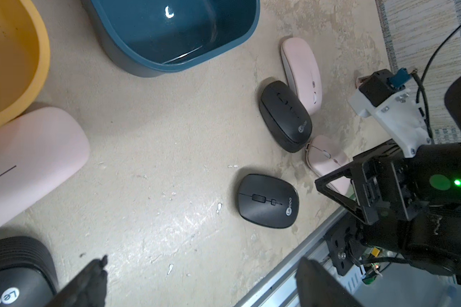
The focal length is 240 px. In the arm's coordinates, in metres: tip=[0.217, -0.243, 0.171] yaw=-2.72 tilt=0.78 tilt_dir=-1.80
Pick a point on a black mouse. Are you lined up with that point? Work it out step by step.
Black mouse: at (266, 196)
Where the gripper would land, going straight down: (125, 212)
Gap right in the picture ≈ 0.161 m
Gap up in the picture ≈ 0.005 m
Picture right, in the arm's axes = (cos(yaw), sin(yaw)) = (cos(-2.72), sin(-2.72)) = (-0.912, -0.409)
Picture up, in the arm's axes = (-sin(yaw), cos(yaw)) = (0.409, -0.912)
Move = gap right × picture right + gap up × picture up = 0.161 × (-0.912, -0.409) + 0.005 × (0.409, -0.912) = (-0.145, -0.070) m
New position = tip + move = (0.217, -0.243) + (-0.145, -0.070) = (0.072, -0.313) m
Distance to move = √((-0.145)² + (-0.070)²) = 0.161 m
Lined up (within 0.02 m)? 0.161 ≥ 0.02, so no
